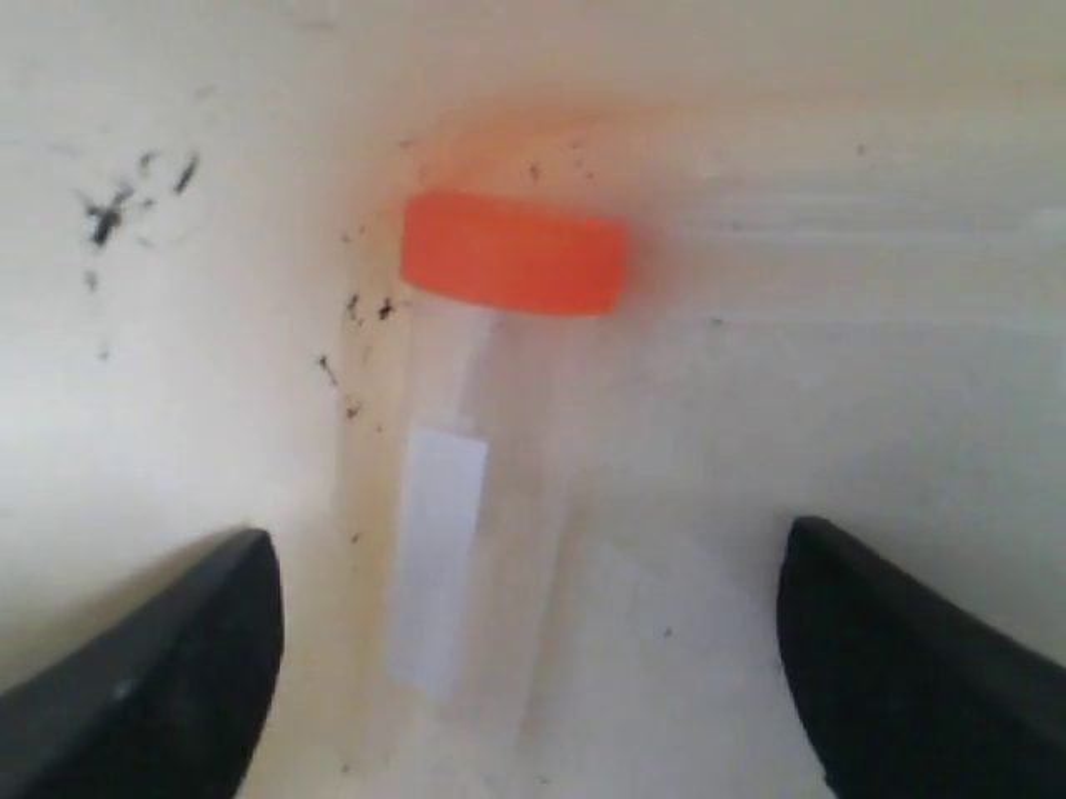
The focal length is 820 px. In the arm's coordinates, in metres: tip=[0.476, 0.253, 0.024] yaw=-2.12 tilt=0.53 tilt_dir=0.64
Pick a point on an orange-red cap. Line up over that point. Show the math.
Orange-red cap: pixel (502, 253)
Going straight down, the gripper lands at: (593, 530)
Offset right in the picture: about -0.005 m
Offset up in the picture: about 0.047 m
Picture right, in the arm's axes = (cos(yaw), sin(yaw)) = (cos(-2.12), sin(-2.12)) = (-0.522, -0.853)
Picture up, in the arm's axes = (-sin(yaw), cos(yaw)) = (0.853, -0.522)
Move = offset right * picture right + offset up * picture up = -0.005 * (-0.522, -0.853) + 0.047 * (0.853, -0.522) = (0.043, -0.020) m
Target = tip + move = (0.476, 0.253) + (0.043, -0.020) = (0.519, 0.233) m
Length of the move = sqrt(0.043^2 + (-0.020)^2) = 0.047 m
Lined up already (within 0.02 m)? 0.047 >= 0.02, so no
